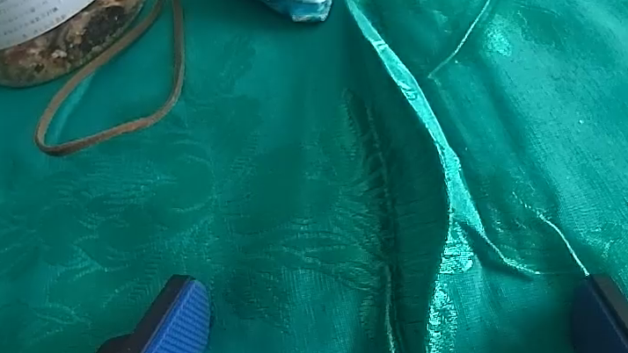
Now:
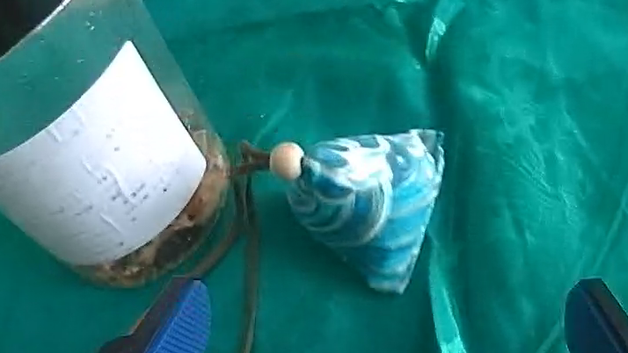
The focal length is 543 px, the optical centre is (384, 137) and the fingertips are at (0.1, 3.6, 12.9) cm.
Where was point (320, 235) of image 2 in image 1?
out of view
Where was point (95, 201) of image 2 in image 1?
out of view
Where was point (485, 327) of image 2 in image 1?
[406, 35]
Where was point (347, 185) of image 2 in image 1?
out of view
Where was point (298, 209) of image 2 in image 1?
out of view
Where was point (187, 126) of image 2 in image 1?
out of view
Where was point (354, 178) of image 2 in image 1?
out of view
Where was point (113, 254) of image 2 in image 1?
[45, 22]
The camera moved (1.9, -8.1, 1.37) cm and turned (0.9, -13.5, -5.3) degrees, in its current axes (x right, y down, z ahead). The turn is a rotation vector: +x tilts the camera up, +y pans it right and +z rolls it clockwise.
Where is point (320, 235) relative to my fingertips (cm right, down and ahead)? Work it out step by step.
Same point in image 1: out of view, so can't triangulate
Depth by eye ≈ 15.9 cm
Right of the camera = (x - centre x) × depth / focal length = (320 - 384) × 15.9 / 543 = -1.9 cm
Down from the camera = (y - centre y) × depth / focal length = (235 - 137) × 15.9 / 543 = 2.9 cm
From the fingertips = (right, down, depth) - fingertips = (-1.9, 2.9, 15.9) - (0.1, 3.6, 12.9) = (-2.0, -0.7, 3.0) cm
Between the fingers? no
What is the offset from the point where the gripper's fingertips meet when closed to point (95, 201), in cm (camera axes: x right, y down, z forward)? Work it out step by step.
Same point in image 1: out of view, so can't triangulate
Depth by eye ≈ 14.1 cm
Right of the camera ≈ -8.4 cm
Down from the camera ≈ 1.9 cm
From the fingertips = (right, down, depth) - fingertips = (-8.4, 1.9, 14.1) - (0.1, 3.6, 12.9) = (-8.5, -1.7, 1.2) cm
Between the fingers? no
